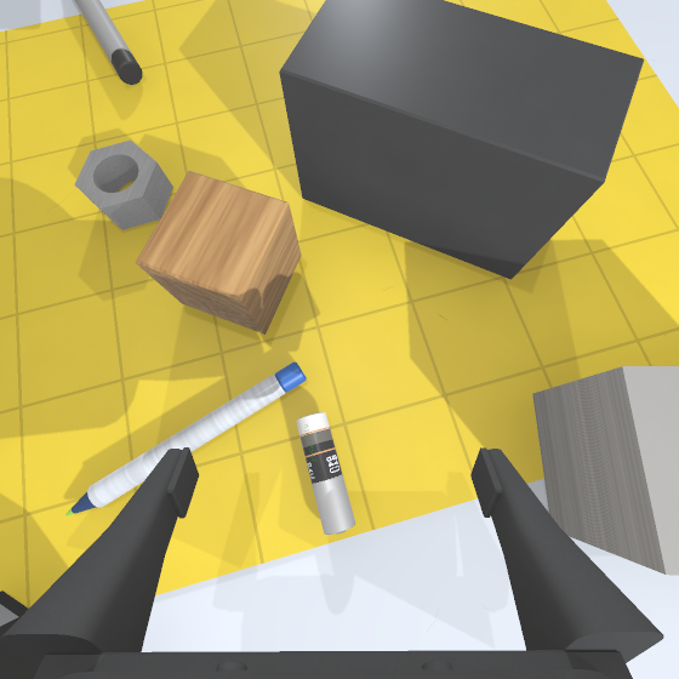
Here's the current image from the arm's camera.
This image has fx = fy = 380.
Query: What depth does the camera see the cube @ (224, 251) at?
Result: Approximately 0.156 m
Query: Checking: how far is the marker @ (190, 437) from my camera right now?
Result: Approximately 0.173 m
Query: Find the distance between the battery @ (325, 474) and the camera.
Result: Approximately 0.164 m
